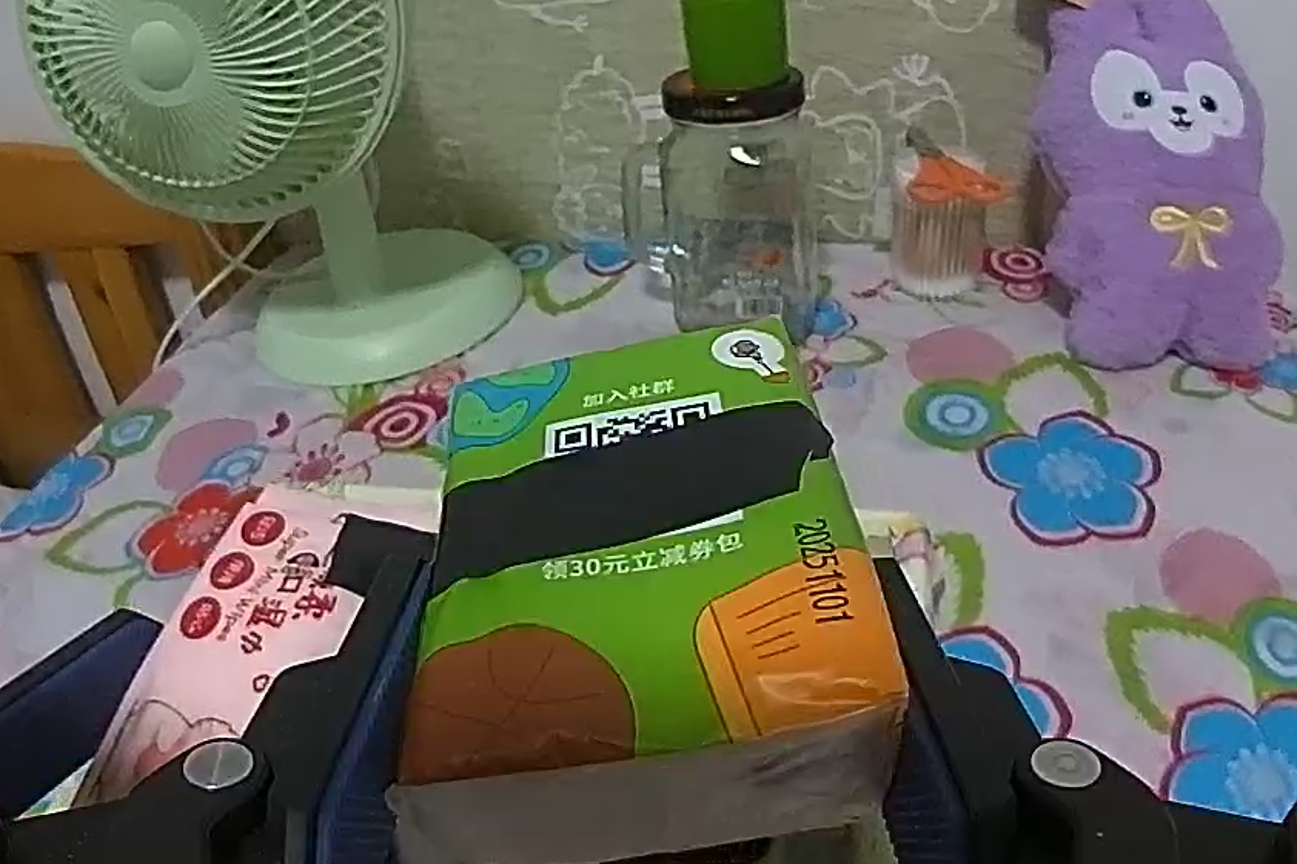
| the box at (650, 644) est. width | 1.9 in. |
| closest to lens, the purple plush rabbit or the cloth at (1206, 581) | The cloth. |
